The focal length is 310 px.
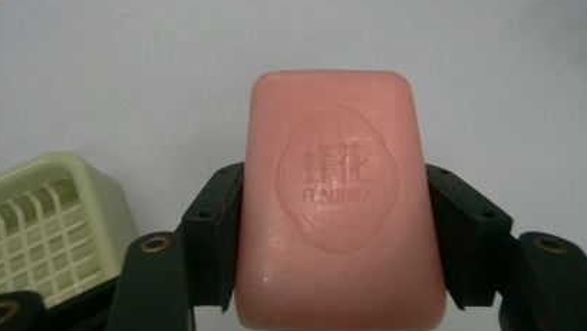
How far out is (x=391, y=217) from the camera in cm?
7.8

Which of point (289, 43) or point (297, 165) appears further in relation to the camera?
point (289, 43)

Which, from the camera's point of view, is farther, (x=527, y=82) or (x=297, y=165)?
(x=527, y=82)

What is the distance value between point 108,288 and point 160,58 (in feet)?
0.663

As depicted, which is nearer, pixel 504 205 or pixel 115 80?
pixel 504 205

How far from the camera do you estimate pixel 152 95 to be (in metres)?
0.211

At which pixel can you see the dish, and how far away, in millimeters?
(53, 225), 154 millimeters

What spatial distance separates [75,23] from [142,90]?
3.90 inches

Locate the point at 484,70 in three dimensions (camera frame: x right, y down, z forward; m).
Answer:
(0.134, -0.067, 0.216)

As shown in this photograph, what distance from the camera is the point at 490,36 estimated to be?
232 millimetres

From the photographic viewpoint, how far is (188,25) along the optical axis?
0.797 feet

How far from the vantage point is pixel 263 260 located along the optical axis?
2.98 inches

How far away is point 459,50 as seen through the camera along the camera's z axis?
22.6 centimetres

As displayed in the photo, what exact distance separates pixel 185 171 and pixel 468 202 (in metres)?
0.153

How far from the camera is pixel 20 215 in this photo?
156 millimetres

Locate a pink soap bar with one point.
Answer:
(342,204)

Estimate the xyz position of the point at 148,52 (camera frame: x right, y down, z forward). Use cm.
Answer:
(-10.7, -8.4, 23.0)

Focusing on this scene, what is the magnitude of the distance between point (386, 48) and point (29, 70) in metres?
0.259

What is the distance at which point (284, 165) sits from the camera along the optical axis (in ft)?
0.274
